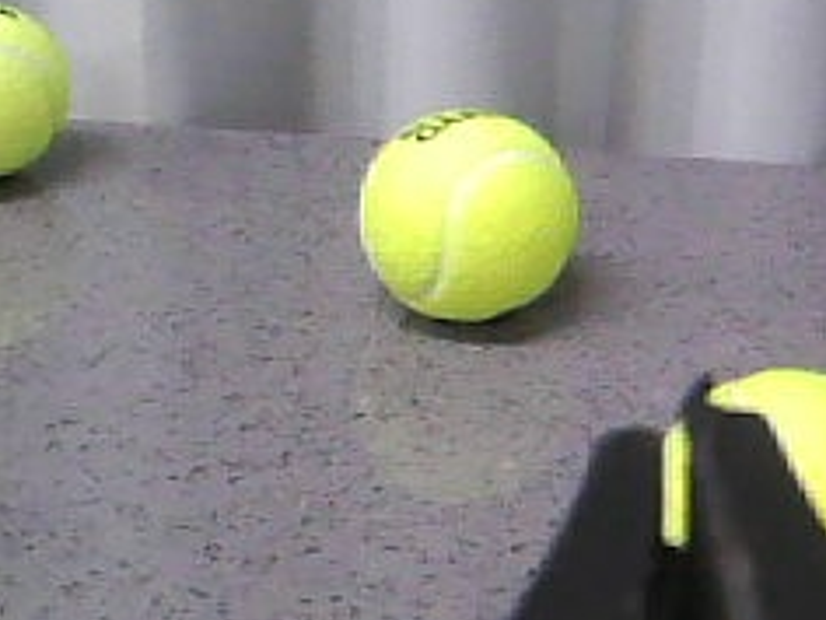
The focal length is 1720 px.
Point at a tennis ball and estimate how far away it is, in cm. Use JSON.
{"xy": [467, 194], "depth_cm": 51.6}
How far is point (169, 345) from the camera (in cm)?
52.0
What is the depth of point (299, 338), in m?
0.530
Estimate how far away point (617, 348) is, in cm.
53.8
